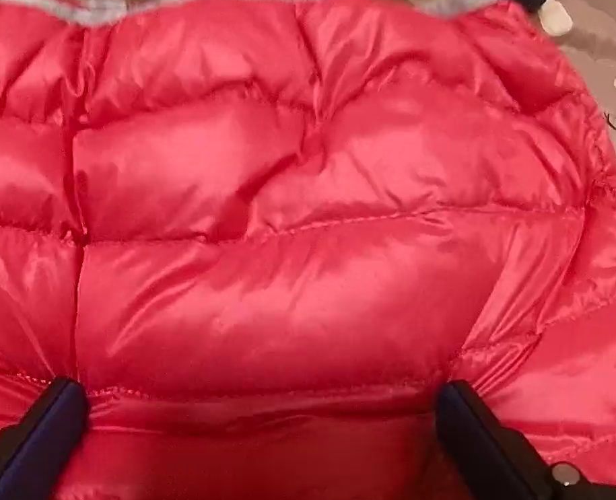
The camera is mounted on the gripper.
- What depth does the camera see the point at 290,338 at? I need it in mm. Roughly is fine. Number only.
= 105
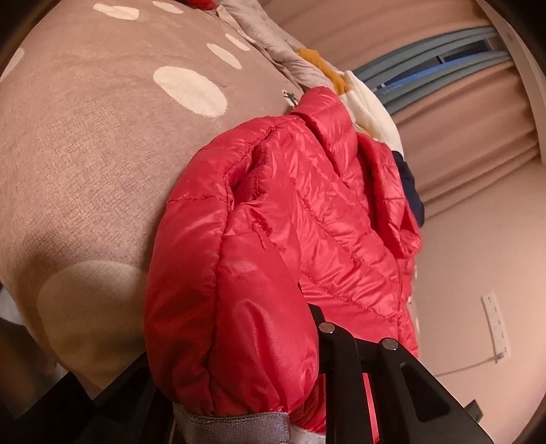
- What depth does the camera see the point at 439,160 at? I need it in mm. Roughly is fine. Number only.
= 1099
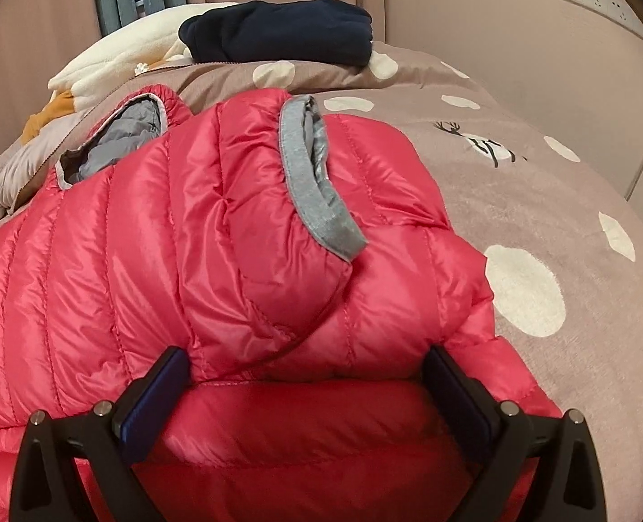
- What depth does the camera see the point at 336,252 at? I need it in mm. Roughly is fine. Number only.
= 81
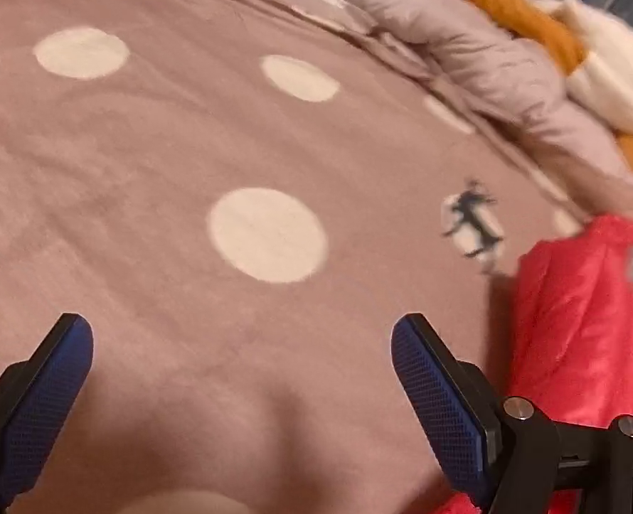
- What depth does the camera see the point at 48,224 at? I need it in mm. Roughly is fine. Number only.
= 184
